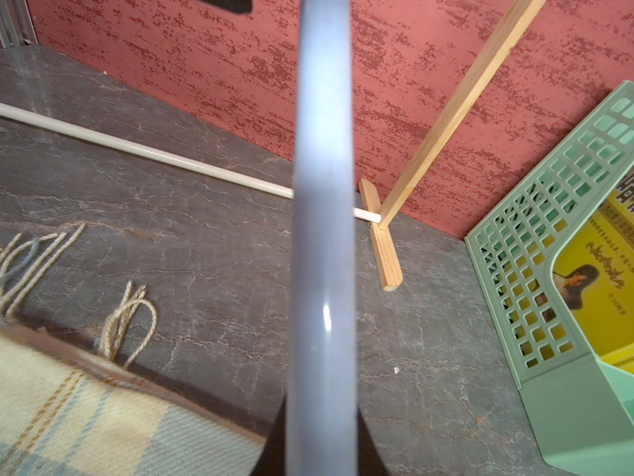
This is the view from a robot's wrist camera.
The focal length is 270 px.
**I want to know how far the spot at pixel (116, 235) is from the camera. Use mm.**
266 mm.

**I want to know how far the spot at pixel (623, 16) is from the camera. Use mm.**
308 mm.

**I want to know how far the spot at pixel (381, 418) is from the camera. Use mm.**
242 mm.

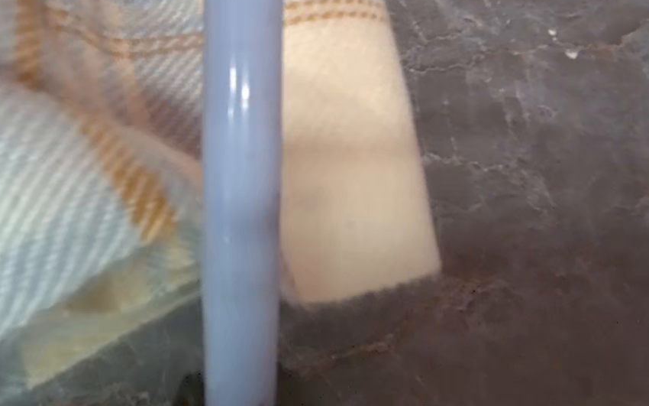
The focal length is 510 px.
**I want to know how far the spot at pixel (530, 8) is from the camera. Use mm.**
218 mm.

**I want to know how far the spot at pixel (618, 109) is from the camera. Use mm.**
221 mm.

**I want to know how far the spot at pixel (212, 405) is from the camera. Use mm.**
80 mm.

